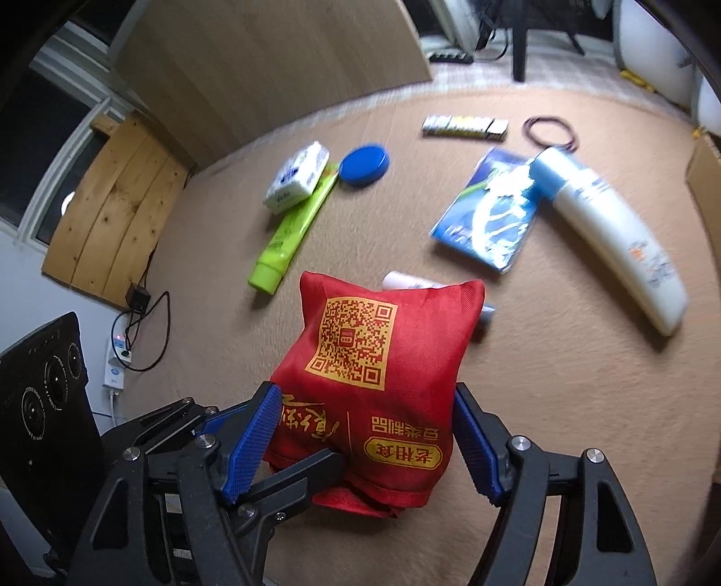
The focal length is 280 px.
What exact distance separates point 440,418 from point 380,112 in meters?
0.338

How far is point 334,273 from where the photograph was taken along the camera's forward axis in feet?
0.743

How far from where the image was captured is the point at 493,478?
2.43 inches

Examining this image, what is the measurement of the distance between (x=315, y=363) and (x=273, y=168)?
33.9 centimetres

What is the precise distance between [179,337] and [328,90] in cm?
42.0

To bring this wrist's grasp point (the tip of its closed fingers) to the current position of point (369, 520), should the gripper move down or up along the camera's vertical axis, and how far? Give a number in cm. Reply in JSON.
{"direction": "down", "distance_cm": 10.3}

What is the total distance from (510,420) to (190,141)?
72.9cm

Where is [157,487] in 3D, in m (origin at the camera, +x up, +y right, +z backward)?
(-0.052, -0.061, -0.054)

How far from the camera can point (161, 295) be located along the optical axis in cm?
40.7

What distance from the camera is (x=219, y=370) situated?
10.29 inches

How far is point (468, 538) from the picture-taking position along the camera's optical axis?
0.389ft

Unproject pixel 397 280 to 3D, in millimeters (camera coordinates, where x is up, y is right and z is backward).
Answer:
(21, 23, -175)

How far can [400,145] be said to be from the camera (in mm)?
241

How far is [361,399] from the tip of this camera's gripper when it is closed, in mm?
27

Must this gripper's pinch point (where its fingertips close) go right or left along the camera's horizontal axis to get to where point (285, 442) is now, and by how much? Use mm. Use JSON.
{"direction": "left", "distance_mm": 38}

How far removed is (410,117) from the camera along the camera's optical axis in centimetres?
25.1

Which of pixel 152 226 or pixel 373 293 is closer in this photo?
pixel 373 293

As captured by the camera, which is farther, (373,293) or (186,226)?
(186,226)

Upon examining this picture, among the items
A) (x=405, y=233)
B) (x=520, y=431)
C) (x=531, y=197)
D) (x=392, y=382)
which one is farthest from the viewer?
(x=405, y=233)

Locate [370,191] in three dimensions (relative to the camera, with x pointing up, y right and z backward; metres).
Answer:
(0.112, 0.008, -0.238)

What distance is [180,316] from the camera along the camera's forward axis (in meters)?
0.341

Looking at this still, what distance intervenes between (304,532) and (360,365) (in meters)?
0.169

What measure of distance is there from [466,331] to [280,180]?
0.771 feet

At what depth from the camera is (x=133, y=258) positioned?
0.478 m

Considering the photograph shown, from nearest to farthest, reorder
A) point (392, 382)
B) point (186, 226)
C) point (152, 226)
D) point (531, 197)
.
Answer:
point (392, 382) → point (531, 197) → point (186, 226) → point (152, 226)

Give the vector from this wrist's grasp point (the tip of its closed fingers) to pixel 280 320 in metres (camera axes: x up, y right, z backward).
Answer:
(0.030, -0.073, -0.110)

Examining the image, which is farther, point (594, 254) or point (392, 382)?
point (594, 254)
